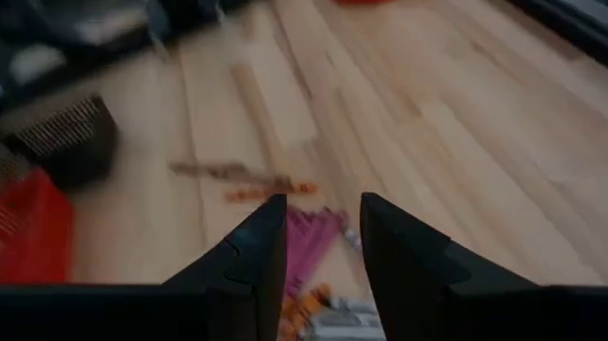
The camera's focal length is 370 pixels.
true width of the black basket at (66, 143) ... 11.8 centimeters
